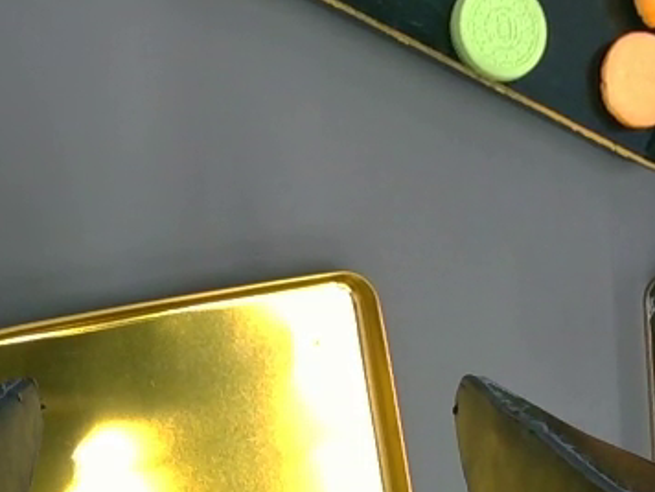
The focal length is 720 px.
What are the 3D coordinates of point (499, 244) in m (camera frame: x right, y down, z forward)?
(0.077, 0.000, 0.339)

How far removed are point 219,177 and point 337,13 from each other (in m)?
0.09

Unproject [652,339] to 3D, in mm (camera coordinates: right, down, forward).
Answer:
(156, 46, 364)

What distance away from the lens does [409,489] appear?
30.7 centimetres

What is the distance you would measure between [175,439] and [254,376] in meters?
0.04

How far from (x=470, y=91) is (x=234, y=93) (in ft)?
0.36

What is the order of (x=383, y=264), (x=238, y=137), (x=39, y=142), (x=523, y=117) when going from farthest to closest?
1. (x=523, y=117)
2. (x=383, y=264)
3. (x=238, y=137)
4. (x=39, y=142)

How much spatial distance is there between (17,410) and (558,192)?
11.13 inches

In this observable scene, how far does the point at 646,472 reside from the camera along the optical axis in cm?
9.6

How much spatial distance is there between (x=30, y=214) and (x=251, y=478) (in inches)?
5.43

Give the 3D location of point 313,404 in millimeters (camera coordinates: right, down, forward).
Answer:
(-6, 67, 301)

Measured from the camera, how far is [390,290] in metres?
0.32

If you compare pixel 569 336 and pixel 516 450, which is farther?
pixel 569 336

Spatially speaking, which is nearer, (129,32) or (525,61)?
(129,32)

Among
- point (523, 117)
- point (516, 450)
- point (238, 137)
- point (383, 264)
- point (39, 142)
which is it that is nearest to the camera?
point (516, 450)

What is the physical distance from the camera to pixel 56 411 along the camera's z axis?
26.4 cm

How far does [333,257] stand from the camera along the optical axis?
0.31 metres

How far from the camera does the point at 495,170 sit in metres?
0.34

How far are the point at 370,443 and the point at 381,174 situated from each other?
0.12 meters

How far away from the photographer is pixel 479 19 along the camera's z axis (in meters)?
0.33

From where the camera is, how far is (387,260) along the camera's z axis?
31.8 centimetres

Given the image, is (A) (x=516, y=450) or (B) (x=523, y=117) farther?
(B) (x=523, y=117)

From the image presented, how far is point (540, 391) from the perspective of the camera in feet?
1.12
